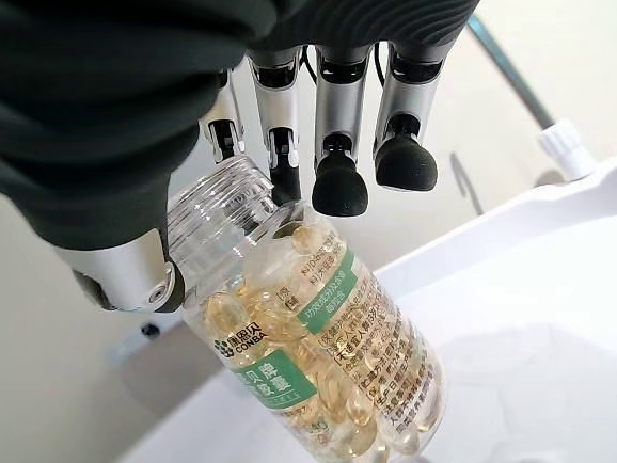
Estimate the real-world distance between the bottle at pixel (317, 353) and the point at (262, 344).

0.013 m.

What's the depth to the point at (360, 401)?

0.079 m.

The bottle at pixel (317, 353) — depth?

0.077 m.

